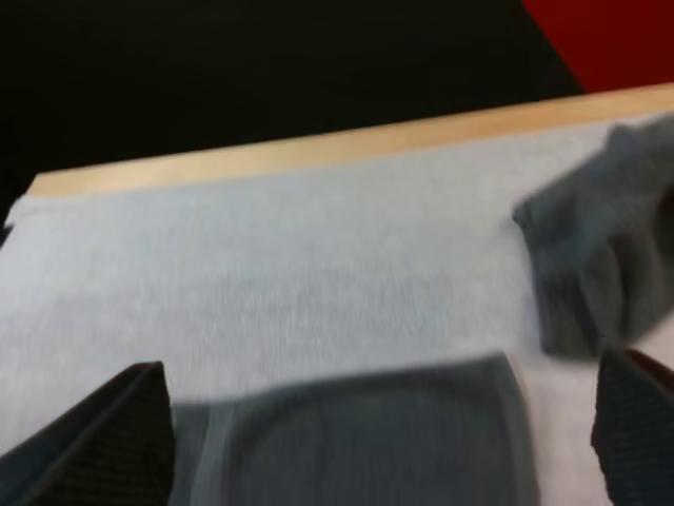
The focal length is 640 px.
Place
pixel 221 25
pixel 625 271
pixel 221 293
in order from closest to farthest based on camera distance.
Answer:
pixel 625 271
pixel 221 293
pixel 221 25

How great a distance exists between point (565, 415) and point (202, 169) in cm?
43.8

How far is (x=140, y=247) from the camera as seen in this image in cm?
63.6

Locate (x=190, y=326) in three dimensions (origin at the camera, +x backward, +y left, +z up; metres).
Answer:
(-0.551, 0.132, -0.054)

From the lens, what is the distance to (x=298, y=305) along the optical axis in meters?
0.52

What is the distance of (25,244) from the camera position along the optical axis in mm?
715

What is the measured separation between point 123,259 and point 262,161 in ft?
0.55

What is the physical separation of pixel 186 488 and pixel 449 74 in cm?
52.9

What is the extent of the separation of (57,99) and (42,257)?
0.25 meters

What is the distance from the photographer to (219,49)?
76.2cm

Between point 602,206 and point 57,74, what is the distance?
2.285ft

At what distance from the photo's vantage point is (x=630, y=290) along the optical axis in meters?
0.40

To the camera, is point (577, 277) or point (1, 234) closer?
point (577, 277)

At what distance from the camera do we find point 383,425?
0.43m

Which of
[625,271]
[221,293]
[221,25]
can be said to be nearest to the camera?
[625,271]

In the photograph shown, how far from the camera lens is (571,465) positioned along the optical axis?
1.235 feet

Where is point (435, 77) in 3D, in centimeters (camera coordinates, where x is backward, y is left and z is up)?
(-75.2, -10.6, 21.7)

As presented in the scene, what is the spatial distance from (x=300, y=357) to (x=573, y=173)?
0.24m

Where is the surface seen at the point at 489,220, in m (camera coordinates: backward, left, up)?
(-0.496, -0.112, 0.033)

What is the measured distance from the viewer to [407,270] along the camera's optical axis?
0.50 meters

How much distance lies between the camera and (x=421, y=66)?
744 mm

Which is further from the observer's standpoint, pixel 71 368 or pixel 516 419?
pixel 71 368

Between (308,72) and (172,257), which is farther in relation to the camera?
(308,72)
